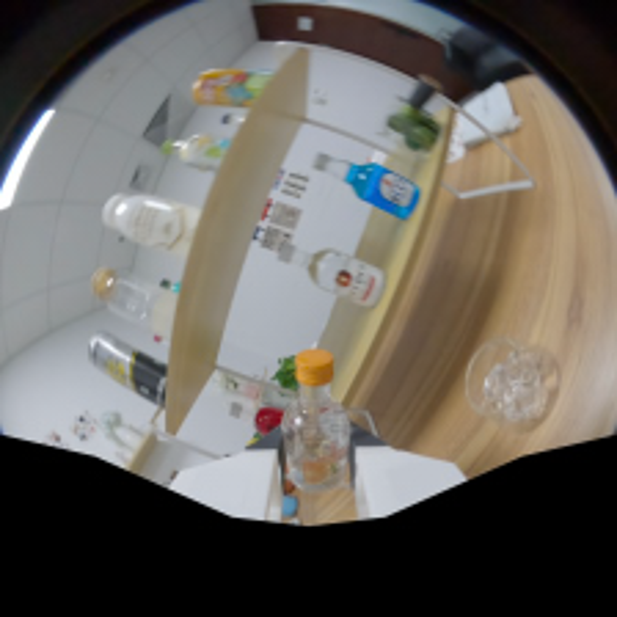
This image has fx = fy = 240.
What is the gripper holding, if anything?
It appears to be holding a clear bottle with an orange cap.
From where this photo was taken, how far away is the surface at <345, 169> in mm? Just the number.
190
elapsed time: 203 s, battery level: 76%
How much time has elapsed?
The elapsed time is 203 s.
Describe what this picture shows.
A wide, tilted view from a gripper shows a clear bottle with an orange cap between its jaws, shelves of assorted bottles, and a wooden counter with a clear glass bowl on it.
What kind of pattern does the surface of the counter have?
Wood grain
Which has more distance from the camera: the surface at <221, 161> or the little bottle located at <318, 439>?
surface at <221, 161>
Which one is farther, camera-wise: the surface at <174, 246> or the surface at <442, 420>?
surface at <442, 420>
